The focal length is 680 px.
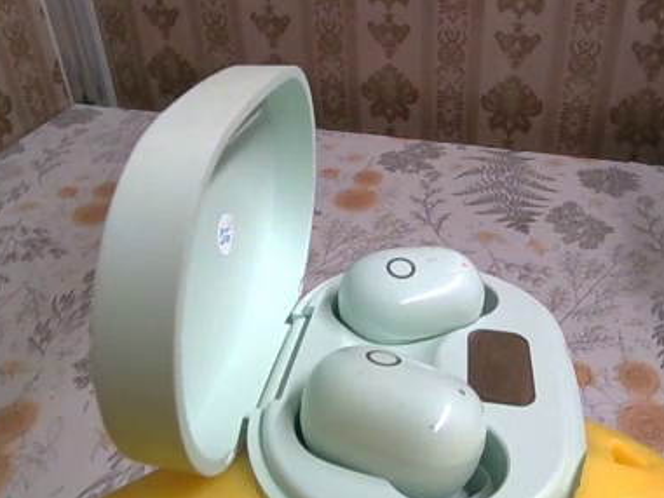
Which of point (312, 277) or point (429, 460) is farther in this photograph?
point (312, 277)

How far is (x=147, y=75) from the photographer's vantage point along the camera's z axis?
2.900 feet

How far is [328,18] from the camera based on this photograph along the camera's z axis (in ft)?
2.47

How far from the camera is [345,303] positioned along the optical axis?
3.85 inches

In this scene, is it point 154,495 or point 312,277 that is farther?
point 312,277

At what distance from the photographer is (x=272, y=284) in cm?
10.6

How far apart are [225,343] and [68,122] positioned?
79.3 cm

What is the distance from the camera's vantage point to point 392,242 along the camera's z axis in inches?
22.67

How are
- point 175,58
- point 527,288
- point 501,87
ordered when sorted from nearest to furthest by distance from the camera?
point 527,288, point 501,87, point 175,58

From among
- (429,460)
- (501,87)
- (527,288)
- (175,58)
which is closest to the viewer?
(429,460)

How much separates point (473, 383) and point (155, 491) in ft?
0.12

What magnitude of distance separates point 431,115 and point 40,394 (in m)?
0.50

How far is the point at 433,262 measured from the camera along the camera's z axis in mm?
98

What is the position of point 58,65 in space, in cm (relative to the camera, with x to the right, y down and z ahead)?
(-33.8, -22.9, 87.0)

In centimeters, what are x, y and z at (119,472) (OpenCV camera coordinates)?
(-12.1, 12.8, 40.8)

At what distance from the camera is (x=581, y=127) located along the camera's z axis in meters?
0.72

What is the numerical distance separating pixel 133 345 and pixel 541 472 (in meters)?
0.04

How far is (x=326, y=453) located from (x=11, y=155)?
76.3cm

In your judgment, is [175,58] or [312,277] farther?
[175,58]

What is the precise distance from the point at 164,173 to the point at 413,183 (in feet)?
1.98

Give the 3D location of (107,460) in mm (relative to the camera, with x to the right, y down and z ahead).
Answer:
(-130, 124, 416)

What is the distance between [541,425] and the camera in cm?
7.6

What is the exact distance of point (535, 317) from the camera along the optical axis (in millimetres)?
96
